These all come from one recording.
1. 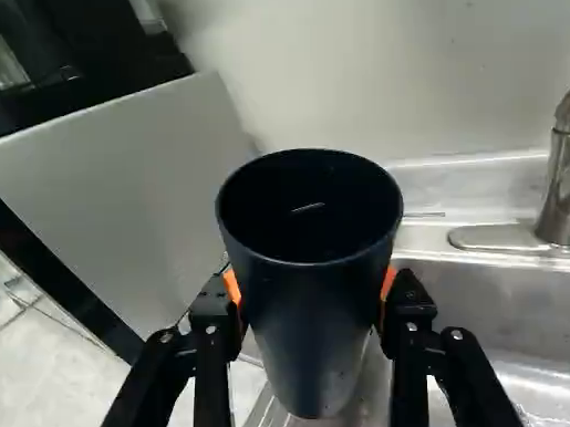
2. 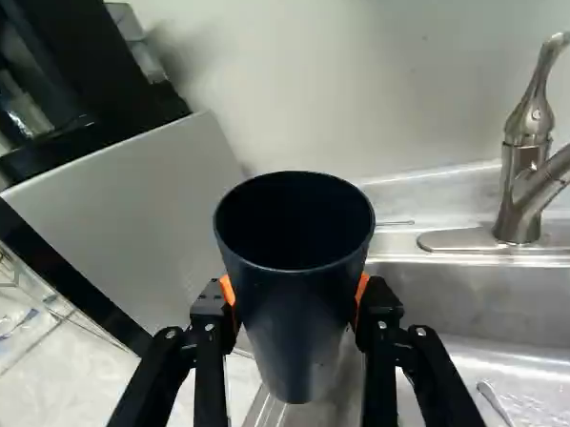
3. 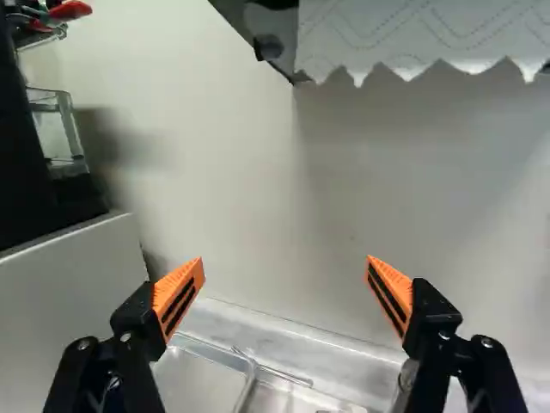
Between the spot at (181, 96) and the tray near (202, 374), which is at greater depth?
The tray near (202, 374).
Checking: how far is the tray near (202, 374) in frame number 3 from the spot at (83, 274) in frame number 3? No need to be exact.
29 cm.
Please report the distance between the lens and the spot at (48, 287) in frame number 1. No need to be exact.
29 cm.
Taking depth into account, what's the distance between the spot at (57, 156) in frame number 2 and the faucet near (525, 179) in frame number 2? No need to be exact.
58 cm.
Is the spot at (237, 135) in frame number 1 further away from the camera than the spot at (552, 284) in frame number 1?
Yep.
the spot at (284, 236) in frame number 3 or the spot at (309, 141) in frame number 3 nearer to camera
The spot at (309, 141) in frame number 3.
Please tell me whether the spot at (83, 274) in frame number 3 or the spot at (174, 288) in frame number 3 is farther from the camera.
The spot at (83, 274) in frame number 3.
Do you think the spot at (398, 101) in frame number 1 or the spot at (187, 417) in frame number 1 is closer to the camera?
The spot at (187, 417) in frame number 1.
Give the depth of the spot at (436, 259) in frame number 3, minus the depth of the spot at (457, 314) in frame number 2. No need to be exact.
-8 cm.
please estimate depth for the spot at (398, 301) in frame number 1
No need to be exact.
12 cm.
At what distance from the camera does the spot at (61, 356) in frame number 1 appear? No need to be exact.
47 cm.
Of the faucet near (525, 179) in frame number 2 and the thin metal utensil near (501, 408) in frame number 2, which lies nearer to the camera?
The faucet.
